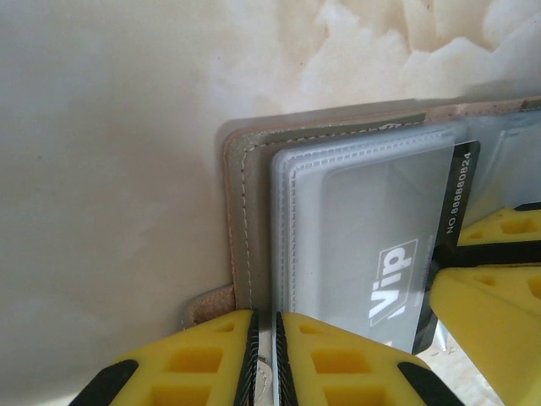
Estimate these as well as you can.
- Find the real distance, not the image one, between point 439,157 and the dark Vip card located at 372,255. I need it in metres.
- 0.03 metres.
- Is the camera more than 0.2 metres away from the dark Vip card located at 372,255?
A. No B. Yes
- A. No
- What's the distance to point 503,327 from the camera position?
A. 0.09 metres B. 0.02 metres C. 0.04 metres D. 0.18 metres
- A. 0.09 metres
